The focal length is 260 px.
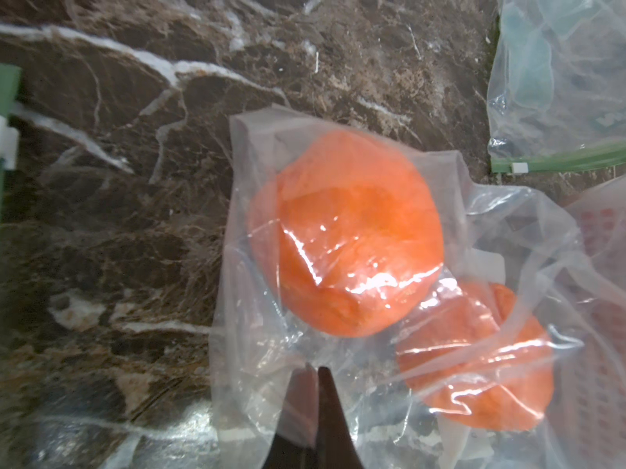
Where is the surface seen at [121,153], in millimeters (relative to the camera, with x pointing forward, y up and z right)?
(109, 32, -80)

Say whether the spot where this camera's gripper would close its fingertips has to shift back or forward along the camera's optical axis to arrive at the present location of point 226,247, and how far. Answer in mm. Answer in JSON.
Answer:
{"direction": "forward", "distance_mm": 29}

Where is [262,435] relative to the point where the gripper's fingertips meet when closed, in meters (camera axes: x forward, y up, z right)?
(0.026, -0.037, -0.022)

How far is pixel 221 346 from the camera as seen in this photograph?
121 mm

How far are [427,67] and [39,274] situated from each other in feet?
0.839

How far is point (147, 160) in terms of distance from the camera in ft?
0.371

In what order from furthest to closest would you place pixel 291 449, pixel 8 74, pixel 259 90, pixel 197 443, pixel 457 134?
pixel 457 134 > pixel 259 90 > pixel 197 443 > pixel 8 74 > pixel 291 449

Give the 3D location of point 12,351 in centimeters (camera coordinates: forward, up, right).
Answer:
(9.1, -3.9, -10.6)

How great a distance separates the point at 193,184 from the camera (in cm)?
12.1

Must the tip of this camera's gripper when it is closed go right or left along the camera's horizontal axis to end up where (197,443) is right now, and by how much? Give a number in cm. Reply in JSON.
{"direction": "left", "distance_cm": 5.0}

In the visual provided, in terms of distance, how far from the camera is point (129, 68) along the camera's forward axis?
112 mm

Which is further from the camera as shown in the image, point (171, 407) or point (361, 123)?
point (361, 123)

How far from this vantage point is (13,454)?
90mm

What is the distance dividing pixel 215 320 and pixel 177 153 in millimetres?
74

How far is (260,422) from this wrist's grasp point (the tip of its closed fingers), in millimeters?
46

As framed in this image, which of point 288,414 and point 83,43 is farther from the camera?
point 83,43

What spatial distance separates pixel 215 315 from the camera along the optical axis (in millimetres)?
122

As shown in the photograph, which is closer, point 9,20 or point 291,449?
point 291,449

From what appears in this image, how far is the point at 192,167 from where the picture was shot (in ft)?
0.398

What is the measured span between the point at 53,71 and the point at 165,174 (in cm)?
5.2

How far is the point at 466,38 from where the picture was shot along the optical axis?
0.229 metres

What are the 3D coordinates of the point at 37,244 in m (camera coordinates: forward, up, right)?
(0.095, -0.003, -0.102)

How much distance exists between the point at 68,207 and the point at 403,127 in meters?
0.191

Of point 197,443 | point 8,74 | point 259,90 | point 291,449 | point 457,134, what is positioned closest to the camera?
point 291,449

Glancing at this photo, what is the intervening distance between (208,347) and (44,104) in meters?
0.112

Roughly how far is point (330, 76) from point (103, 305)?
0.528ft

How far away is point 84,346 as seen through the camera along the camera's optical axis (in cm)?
10.0
